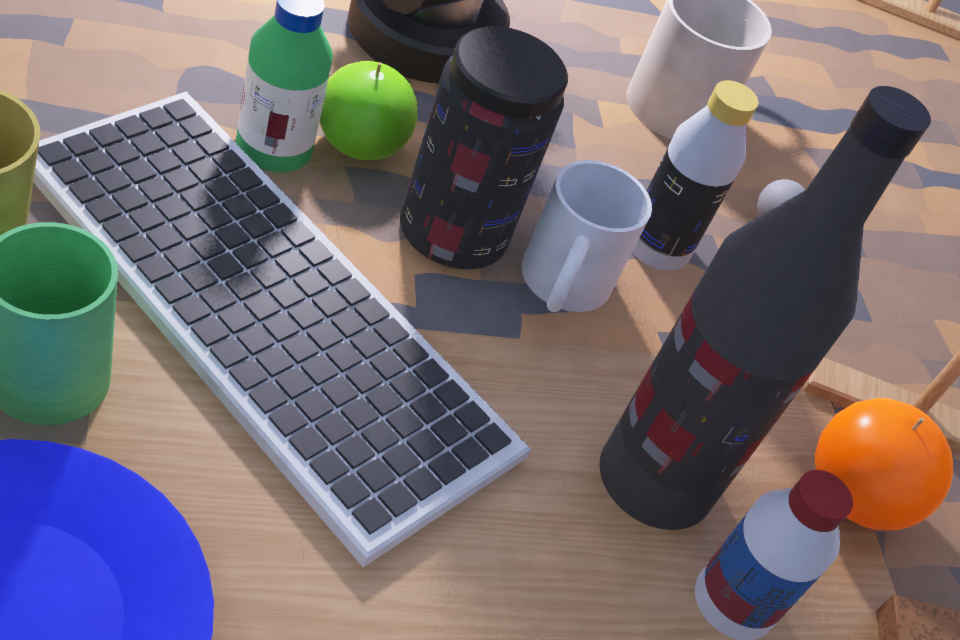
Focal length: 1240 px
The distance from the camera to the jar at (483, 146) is 758 millimeters.
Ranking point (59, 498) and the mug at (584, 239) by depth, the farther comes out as the mug at (584, 239).
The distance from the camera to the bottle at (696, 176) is 833 millimeters.
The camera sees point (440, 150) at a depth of 778 millimeters.
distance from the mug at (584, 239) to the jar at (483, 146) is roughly 91 millimeters
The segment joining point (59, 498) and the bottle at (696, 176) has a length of 450 millimeters.
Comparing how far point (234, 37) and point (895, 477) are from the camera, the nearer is point (895, 477).
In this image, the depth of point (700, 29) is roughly 1019 millimeters.
